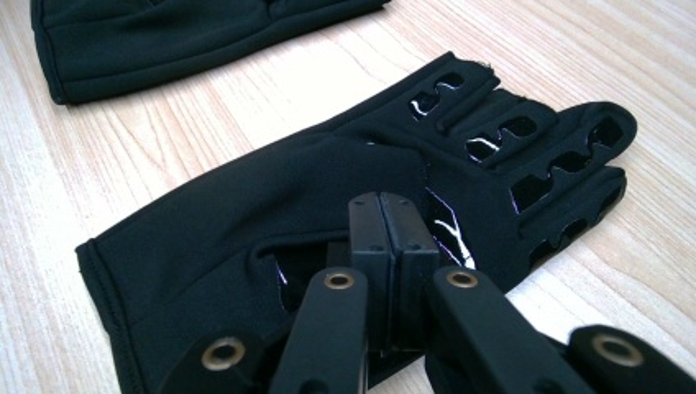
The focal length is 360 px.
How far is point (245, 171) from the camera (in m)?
0.13
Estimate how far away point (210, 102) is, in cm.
17.2
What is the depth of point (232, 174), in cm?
13.6
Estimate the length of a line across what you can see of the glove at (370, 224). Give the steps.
Actual span ≈ 22.1 cm
Opposite edges: (113, 352), (613, 104)
Apparent span = √((613 - 113)² + (352 - 104)²) = 558 px
